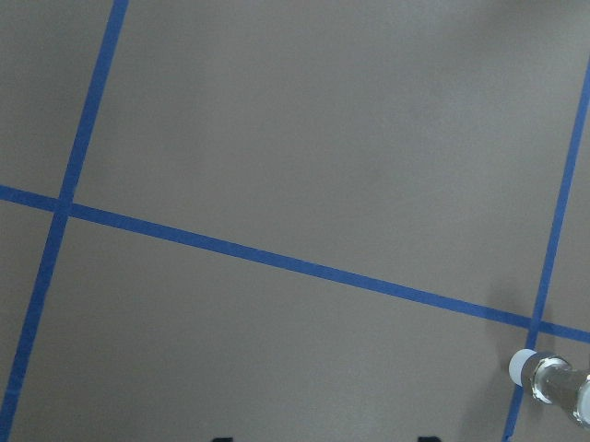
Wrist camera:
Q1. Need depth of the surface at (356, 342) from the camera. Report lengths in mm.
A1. 353 millimeters

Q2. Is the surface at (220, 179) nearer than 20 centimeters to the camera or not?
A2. Nope

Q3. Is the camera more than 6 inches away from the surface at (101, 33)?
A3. Yep

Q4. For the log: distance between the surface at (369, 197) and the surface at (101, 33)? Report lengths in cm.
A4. 23.8 centimeters

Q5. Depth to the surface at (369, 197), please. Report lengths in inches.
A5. 13.9 inches

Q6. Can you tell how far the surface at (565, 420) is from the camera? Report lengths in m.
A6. 0.390 meters

